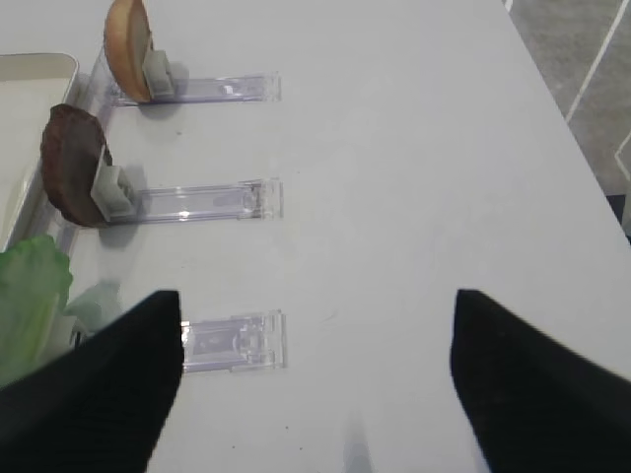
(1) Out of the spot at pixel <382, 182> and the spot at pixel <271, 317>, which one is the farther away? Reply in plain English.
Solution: It's the spot at pixel <382, 182>.
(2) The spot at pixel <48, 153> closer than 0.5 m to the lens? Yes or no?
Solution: Yes
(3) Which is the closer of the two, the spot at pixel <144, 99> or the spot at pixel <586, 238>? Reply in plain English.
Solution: That's the spot at pixel <586, 238>.
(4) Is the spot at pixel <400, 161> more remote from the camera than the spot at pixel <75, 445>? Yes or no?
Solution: Yes
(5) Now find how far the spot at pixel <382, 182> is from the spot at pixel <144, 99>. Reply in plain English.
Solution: roughly 0.235 m
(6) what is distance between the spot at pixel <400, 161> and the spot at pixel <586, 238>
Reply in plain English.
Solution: It comes to 0.160 m.
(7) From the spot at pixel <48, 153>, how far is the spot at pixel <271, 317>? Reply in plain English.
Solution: I'd say 0.185 m.
